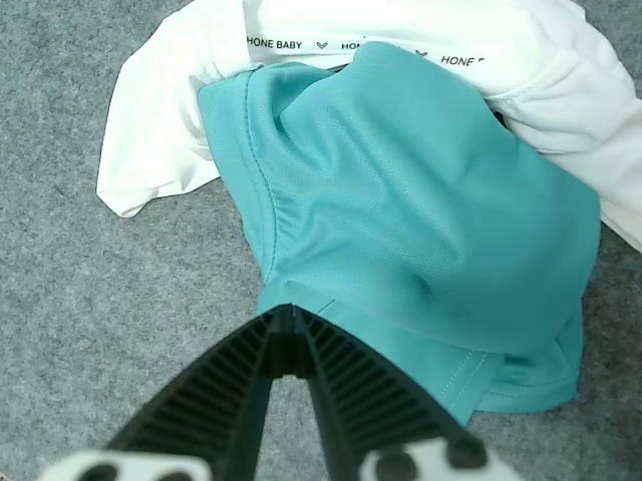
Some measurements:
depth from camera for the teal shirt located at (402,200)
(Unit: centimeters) Close to 18 centimeters.
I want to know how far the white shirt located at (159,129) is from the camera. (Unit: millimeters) The white shirt located at (159,129) sits about 236 millimeters away.
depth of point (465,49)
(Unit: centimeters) The camera is 20 centimeters from point (465,49).
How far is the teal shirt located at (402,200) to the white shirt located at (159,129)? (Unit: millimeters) My estimate is 136 millimeters.
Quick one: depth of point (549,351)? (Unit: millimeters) 215 millimeters.
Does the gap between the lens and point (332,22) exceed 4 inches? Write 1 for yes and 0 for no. 1
